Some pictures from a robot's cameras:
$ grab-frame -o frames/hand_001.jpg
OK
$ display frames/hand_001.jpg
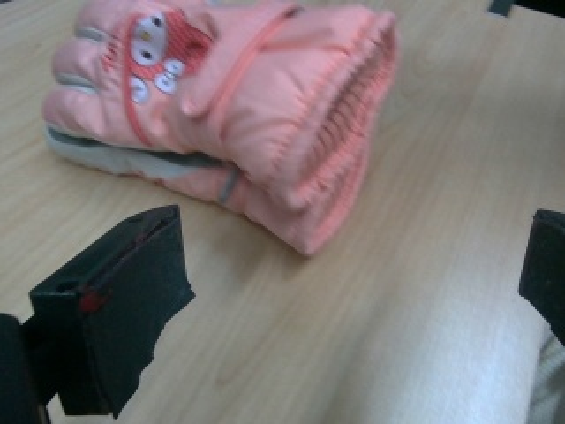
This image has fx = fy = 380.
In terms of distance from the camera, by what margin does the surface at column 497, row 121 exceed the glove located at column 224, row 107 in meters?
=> 0.104 metres
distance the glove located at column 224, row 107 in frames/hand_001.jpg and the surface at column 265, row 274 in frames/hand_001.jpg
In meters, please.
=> 0.089 metres
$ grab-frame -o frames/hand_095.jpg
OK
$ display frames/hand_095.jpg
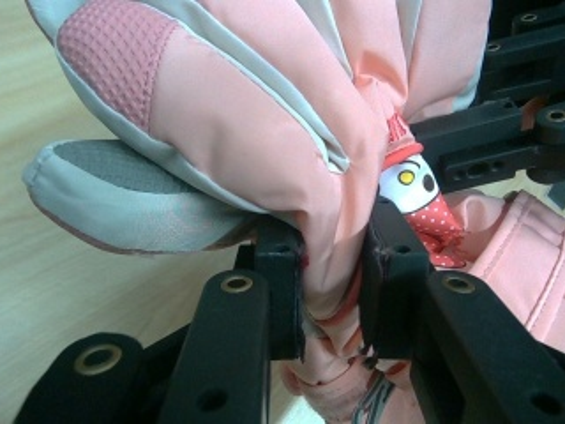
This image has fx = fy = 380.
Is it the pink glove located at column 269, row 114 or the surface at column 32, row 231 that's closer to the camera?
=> the pink glove located at column 269, row 114
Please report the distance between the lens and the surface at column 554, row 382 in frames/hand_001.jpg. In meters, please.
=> 0.169 metres
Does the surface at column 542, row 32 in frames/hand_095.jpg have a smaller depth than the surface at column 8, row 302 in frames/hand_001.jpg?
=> yes
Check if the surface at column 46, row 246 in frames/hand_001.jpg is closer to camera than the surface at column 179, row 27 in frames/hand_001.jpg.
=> no
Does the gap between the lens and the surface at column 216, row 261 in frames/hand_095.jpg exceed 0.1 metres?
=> yes
